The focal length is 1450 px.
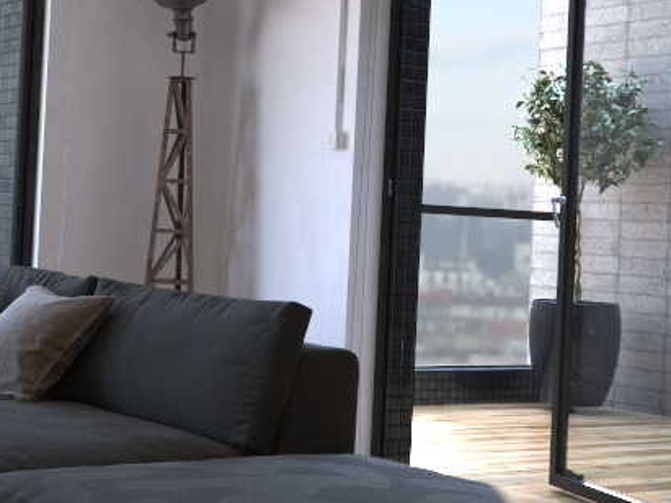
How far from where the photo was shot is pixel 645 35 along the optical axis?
16.1 ft

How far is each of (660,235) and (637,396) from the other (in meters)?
0.53

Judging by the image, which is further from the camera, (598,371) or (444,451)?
(444,451)

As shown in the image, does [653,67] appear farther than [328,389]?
Yes

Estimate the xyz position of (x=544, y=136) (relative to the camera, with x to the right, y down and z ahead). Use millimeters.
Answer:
(1112, -620, 7886)

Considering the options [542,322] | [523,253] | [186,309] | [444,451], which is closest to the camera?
[186,309]

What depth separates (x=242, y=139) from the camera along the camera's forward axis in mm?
5476

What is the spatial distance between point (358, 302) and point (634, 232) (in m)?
0.94

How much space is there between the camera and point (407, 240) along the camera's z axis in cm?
508

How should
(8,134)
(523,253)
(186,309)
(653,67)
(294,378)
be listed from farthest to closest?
(523,253)
(8,134)
(653,67)
(186,309)
(294,378)

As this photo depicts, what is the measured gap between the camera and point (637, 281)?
489 cm

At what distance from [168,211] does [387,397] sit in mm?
1092

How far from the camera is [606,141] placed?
510cm

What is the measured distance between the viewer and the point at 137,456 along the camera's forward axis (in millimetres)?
3133

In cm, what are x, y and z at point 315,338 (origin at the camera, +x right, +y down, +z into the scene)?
(-7, 30, 506)

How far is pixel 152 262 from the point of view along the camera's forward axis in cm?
534

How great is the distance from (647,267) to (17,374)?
7.04ft

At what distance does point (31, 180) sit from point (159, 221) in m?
0.55

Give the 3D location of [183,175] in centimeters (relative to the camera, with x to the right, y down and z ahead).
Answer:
(-57, -29, 543)

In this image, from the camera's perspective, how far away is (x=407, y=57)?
5.05 metres

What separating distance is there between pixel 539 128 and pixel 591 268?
366cm

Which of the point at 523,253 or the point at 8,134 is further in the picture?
the point at 523,253

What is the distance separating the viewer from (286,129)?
5.24 metres
